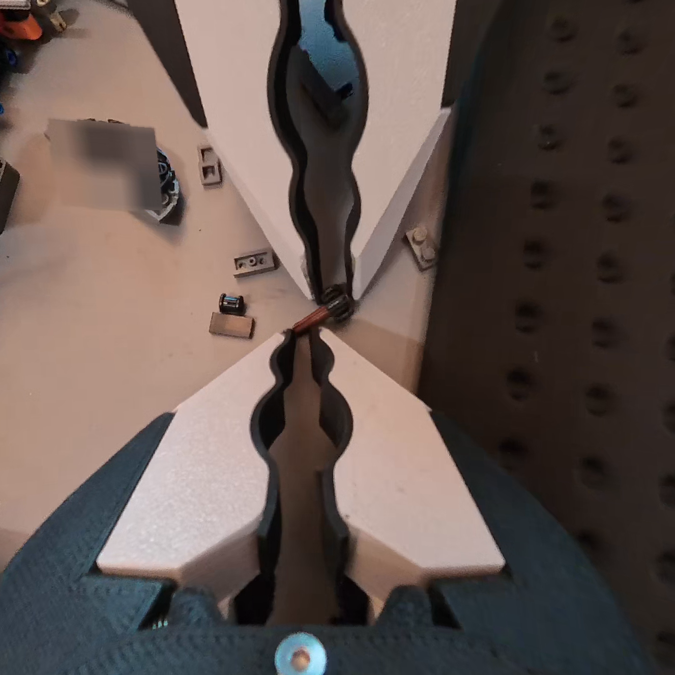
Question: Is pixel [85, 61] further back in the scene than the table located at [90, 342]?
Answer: yes

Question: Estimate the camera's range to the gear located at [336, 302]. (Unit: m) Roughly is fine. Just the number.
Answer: 0.15

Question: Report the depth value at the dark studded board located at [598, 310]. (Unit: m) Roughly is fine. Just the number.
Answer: 0.14

